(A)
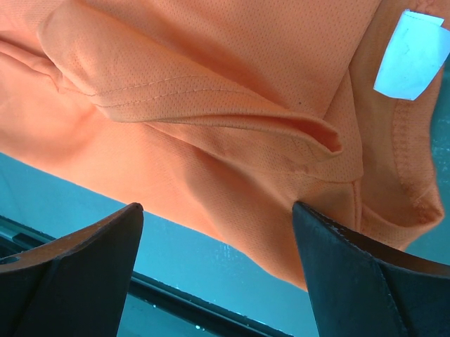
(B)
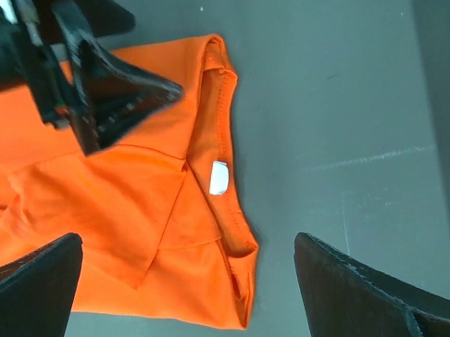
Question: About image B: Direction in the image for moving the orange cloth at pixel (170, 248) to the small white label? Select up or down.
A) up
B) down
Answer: A)

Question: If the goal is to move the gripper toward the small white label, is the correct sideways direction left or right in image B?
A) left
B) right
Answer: B)

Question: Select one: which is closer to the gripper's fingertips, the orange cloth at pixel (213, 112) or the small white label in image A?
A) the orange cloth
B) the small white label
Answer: A)

